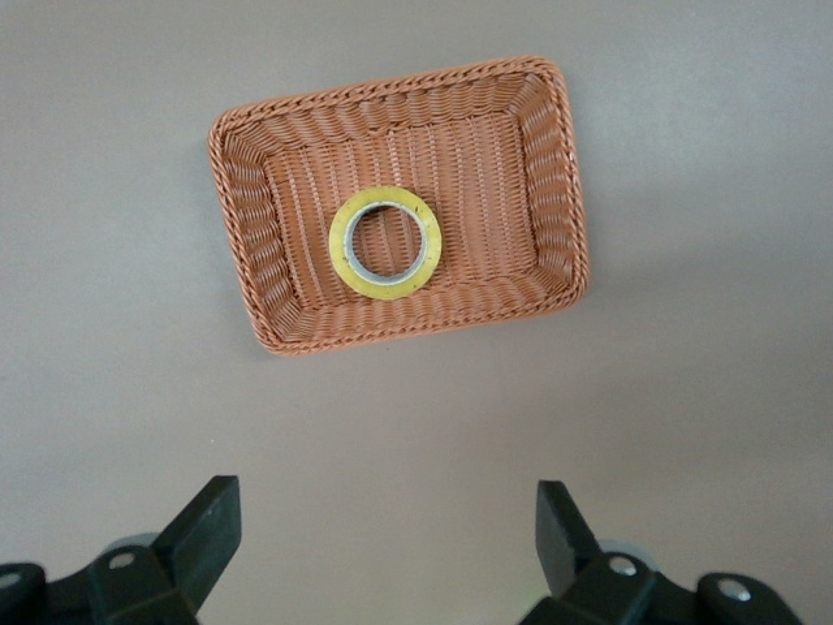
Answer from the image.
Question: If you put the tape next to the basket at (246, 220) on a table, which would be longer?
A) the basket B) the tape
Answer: A

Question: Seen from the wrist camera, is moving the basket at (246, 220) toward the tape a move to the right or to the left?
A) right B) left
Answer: A

